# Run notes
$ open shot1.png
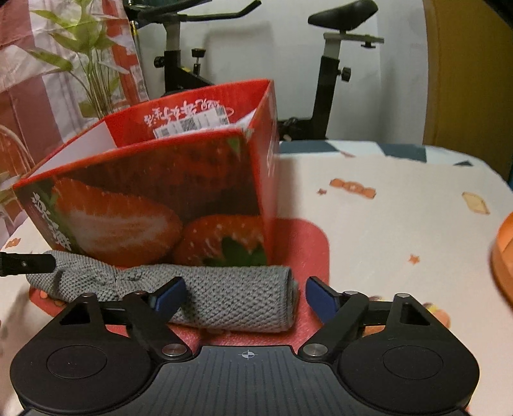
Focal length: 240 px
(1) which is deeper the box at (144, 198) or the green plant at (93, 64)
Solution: the green plant
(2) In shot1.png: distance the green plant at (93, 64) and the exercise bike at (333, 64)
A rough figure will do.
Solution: 74cm
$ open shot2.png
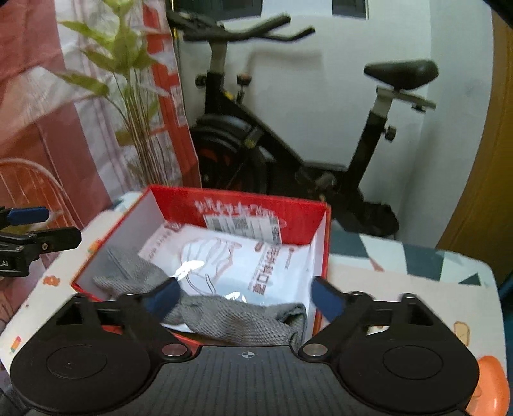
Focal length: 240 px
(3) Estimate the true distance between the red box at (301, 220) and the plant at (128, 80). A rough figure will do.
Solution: 58cm
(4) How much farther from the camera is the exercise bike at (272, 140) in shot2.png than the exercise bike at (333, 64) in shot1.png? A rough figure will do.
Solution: 23cm
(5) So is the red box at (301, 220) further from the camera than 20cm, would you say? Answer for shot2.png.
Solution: yes
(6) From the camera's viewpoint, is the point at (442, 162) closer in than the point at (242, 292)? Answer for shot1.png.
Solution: no
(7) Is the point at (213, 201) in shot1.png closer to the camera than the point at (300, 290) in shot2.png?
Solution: yes
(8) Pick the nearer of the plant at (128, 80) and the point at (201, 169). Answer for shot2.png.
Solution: the plant at (128, 80)
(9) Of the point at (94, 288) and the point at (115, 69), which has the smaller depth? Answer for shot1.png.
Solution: the point at (94, 288)
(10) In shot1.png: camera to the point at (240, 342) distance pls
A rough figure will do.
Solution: 15cm
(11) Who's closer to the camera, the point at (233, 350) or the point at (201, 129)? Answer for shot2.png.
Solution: the point at (233, 350)
